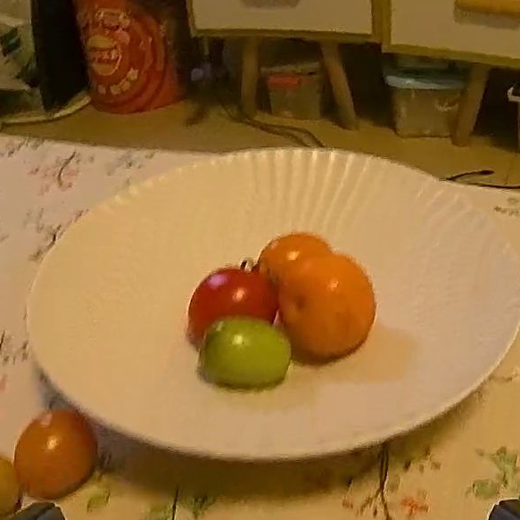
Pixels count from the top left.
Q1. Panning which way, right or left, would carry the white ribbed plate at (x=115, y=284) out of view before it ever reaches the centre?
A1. Right

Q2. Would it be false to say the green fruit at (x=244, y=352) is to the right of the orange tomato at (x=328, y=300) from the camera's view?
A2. Yes

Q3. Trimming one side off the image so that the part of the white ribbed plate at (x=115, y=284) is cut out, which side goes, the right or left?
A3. Left

